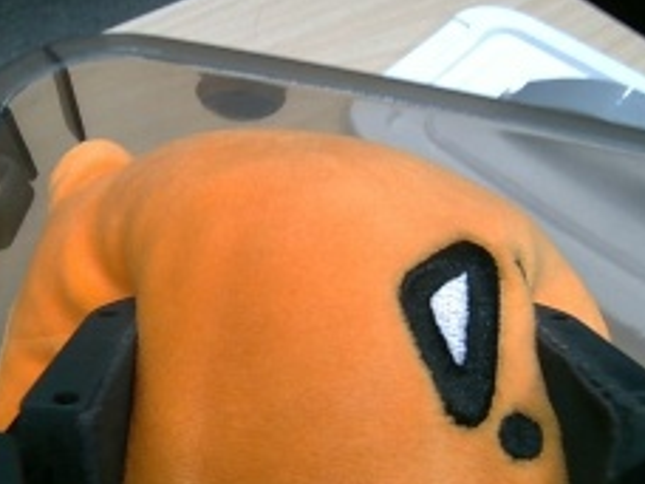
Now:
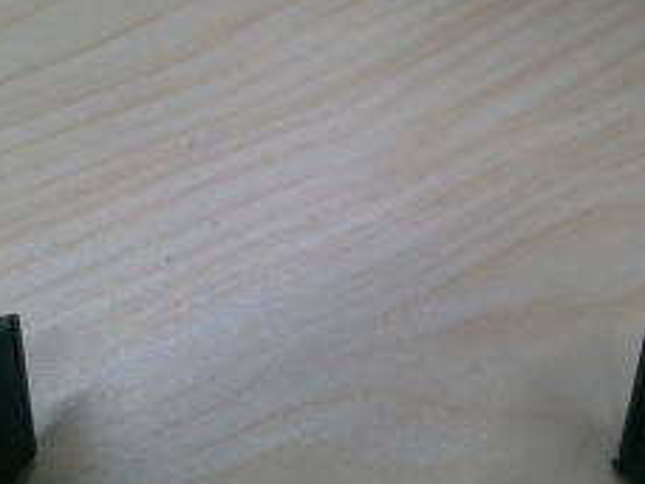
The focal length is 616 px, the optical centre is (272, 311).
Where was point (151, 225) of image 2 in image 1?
out of view
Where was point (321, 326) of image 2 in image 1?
out of view
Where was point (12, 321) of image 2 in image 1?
on the gripper
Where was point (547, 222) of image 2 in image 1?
out of view
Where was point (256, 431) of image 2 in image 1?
out of view
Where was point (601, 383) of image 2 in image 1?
out of view
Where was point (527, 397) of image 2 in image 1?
out of view
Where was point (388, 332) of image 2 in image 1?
out of view
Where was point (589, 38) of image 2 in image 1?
out of view
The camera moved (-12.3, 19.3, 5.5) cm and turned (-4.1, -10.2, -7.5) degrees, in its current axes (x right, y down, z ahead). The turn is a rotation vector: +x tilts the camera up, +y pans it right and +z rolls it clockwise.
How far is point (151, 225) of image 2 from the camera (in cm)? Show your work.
Match in image 1: out of view, so can't triangulate
Estimated depth ≈ 11.8 cm
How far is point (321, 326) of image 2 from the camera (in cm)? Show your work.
Match in image 1: out of view, so can't triangulate
Estimated depth ≈ 10.8 cm
